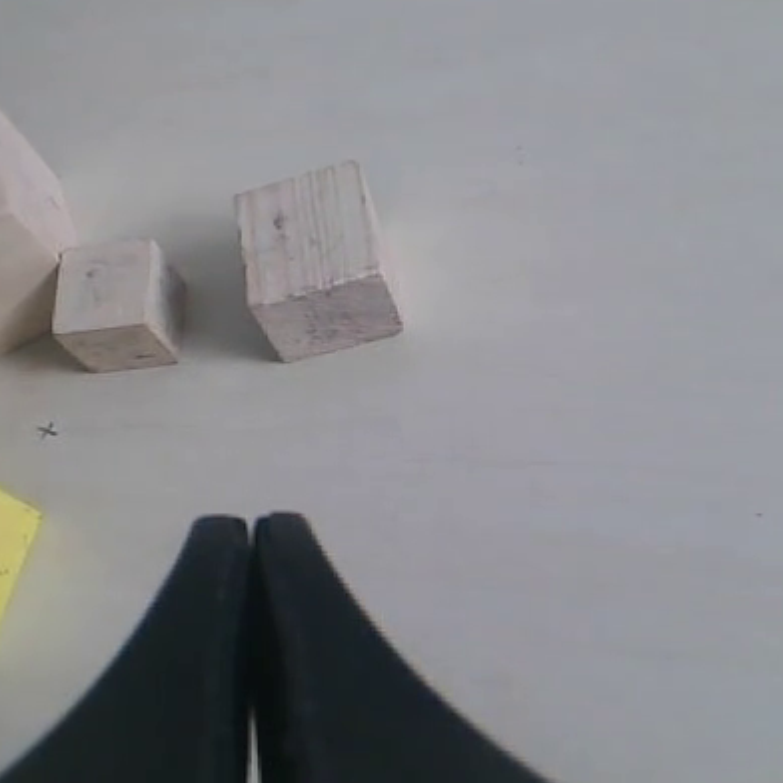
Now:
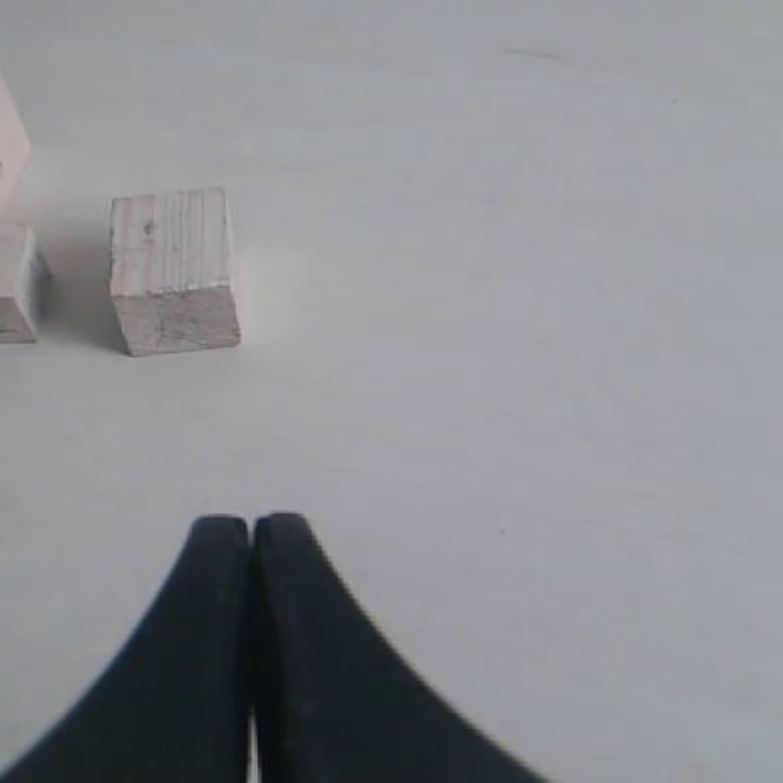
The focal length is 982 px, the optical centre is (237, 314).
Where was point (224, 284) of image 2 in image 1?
[374, 273]
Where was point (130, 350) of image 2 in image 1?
[281, 357]
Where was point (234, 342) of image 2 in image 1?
[396, 331]
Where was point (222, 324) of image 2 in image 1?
[379, 314]
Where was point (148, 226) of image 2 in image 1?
[278, 220]
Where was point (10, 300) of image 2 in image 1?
[143, 326]
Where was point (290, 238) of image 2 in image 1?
[440, 200]
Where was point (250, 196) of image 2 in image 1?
[387, 159]
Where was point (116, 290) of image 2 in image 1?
[254, 299]
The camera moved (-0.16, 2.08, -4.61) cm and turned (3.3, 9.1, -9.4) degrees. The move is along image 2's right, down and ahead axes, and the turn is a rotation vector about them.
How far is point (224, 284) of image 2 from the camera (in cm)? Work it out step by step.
Same point in image 1: (374, 273)
Lens distortion: small
With the camera's turn undone = (374, 273) rotated by (-3.3, -9.1, 9.4) degrees = (218, 340)
Disparity in y = 340 - 284 = 56 px
Pixels from centre = 340 - 314 = 26 px
Depth = (focal length * move down - pixels from centre * move ahead) / disparity = (982 * 2.08 - 26 * (-4.61)) / 56 = (2042.56 - (-119.86)) / 56 = 2162.42 / 56 = 38.6 cm
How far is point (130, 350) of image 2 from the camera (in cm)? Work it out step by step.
Same point in image 1: (281, 357)
Lens distortion: small
With the camera's turn undone = (281, 357) rotated by (-3.3, -9.1, 9.4) degrees = (113, 408)
Disparity in y = 408 - 350 = 58 px
Pixels from centre = 408 - 314 = 94 px
Depth = (focal length * move down - pixels from centre * move ahead) / disparity = (982 * 2.08 - 94 * (-4.61)) / 58 = (2042.56 - (-433.34)) / 58 = 2475.9 / 58 = 42.7 cm
